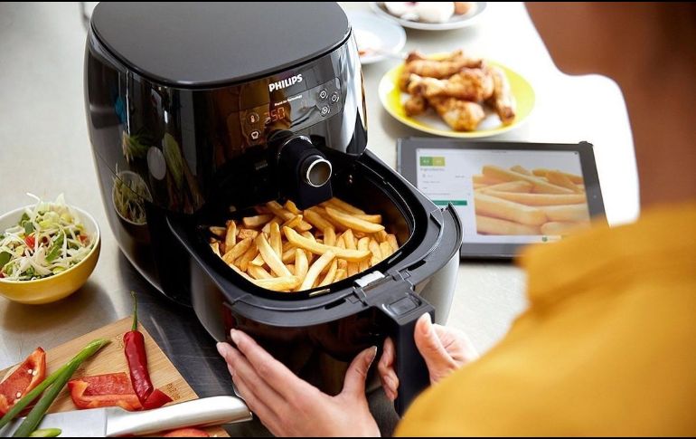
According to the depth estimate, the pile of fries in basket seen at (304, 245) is 42.7 inches from the camera.
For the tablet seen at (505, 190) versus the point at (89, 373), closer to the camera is the point at (89, 373).
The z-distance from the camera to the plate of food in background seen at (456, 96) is 56.1 inches.
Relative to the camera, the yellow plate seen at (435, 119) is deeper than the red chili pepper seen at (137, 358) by 14.1 inches.
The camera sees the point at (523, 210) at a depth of 50.4 inches.
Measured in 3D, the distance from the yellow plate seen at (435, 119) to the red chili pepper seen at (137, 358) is 21.3 inches.
